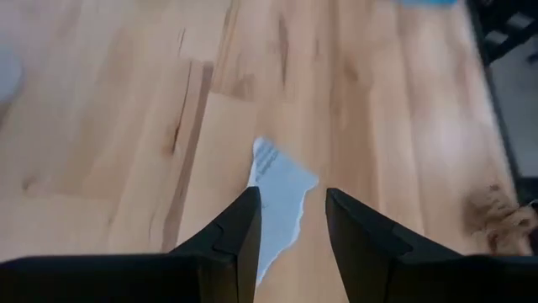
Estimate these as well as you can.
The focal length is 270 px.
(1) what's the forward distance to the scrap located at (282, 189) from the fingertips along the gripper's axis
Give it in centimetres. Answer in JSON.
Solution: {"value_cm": 11.1}
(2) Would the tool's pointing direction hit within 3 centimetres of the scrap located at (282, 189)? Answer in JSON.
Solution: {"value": false}
